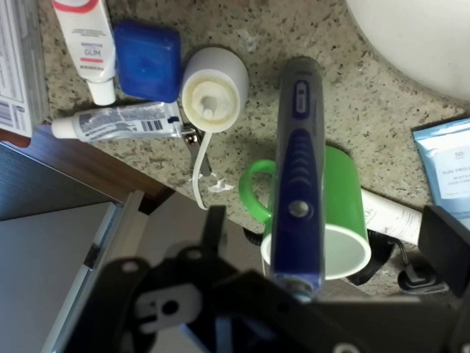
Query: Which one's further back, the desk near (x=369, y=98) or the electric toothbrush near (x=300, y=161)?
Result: the desk
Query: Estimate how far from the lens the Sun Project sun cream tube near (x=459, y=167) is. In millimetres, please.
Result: 283 mm
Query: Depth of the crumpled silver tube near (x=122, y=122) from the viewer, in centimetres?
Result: 28.4 cm
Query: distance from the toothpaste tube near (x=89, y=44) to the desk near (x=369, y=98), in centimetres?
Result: 19.4 cm
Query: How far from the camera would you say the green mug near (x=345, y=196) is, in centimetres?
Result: 25.5 cm
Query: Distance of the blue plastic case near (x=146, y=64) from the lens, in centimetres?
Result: 23.6 cm
